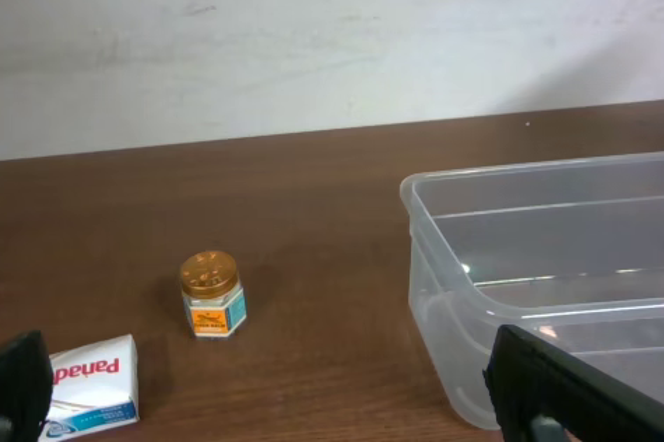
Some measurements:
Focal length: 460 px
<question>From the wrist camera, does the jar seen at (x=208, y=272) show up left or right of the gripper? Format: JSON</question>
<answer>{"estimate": "left"}</answer>
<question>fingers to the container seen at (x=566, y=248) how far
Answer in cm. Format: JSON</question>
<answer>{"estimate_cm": 31.4}</answer>
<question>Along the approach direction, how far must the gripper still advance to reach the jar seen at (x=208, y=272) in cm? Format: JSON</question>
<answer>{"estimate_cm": 17.4}</answer>
